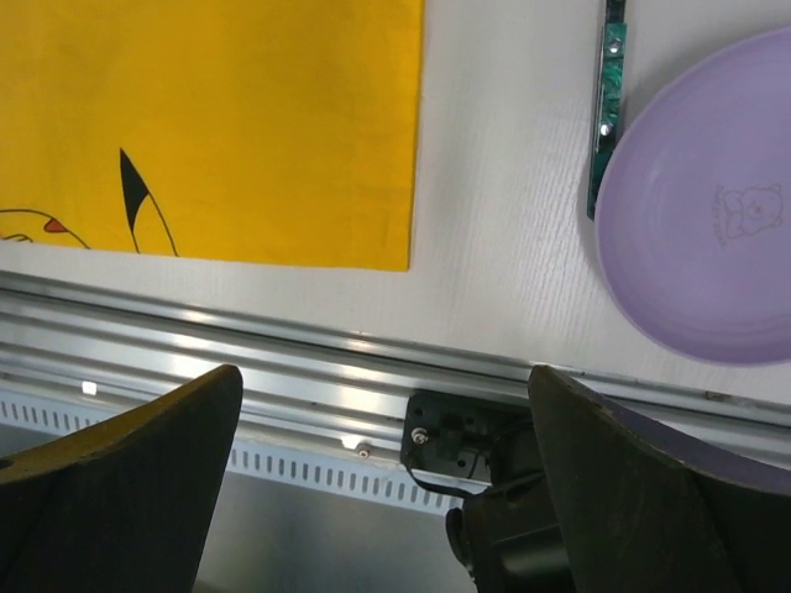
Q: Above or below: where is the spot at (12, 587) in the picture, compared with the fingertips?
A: Below
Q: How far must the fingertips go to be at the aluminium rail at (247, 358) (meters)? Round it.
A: 0.27 m
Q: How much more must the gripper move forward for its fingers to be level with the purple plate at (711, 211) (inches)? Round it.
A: 6 in
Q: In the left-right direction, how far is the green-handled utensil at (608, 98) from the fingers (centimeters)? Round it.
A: 13 cm to the right
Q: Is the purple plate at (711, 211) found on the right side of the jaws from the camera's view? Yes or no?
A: Yes
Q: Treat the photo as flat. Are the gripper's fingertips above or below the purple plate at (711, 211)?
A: Below
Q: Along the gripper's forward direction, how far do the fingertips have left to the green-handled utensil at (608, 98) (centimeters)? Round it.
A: 20 cm
